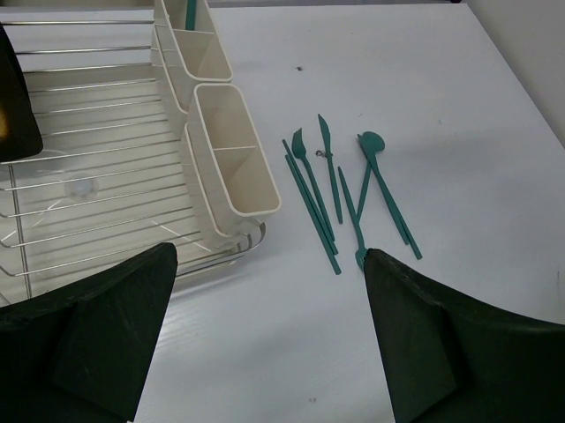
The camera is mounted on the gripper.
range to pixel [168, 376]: 36.8 centimeters.
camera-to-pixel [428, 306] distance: 8.4 centimeters.
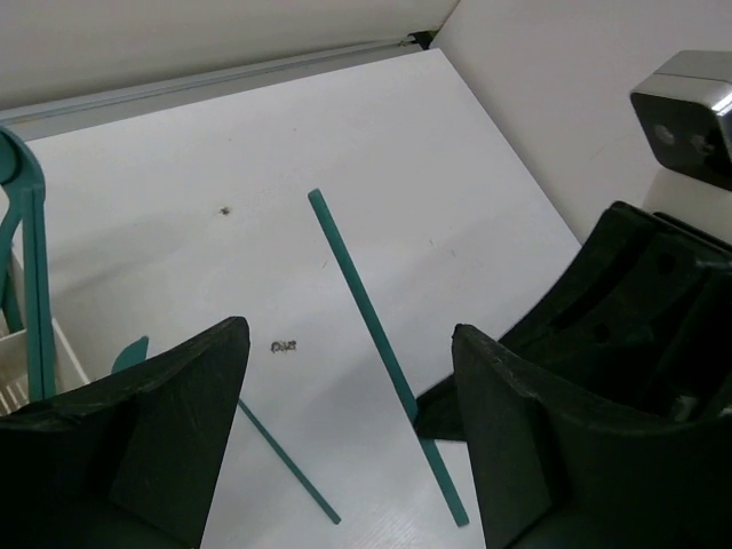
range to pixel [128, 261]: 44.5 centimeters.
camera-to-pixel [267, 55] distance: 62.5 centimeters.
